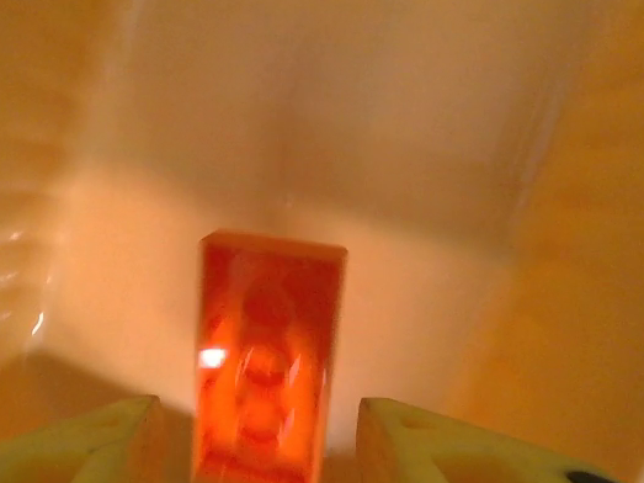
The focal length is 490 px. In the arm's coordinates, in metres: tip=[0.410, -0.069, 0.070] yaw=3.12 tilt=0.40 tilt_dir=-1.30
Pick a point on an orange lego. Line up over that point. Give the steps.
Orange lego: pixel (270, 290)
Going straight down, the gripper lands at: (281, 337)
Offset right in the image ≈ 0.000 m
Offset up in the image ≈ 0.022 m
Image right, in the arm's axes = (cos(yaw), sin(yaw)) = (cos(3.12), sin(3.12)) = (-1.000, 0.022)
Image up, in the arm's axes = (-sin(yaw), cos(yaw)) = (-0.022, -1.000)
Move = offset right × image right + offset up × image up = 0.000 × (-1.000, 0.022) + 0.022 × (-0.022, -1.000) = (0.000, -0.022) m
Target = tip + move = (0.410, -0.069) + (0.000, -0.022) = (0.410, -0.091) m
Distance to move = √(0.000² + (-0.022)²) = 0.022 m
Lined up before the move (within 0.02 m)? 0.022 ≥ 0.02, so no
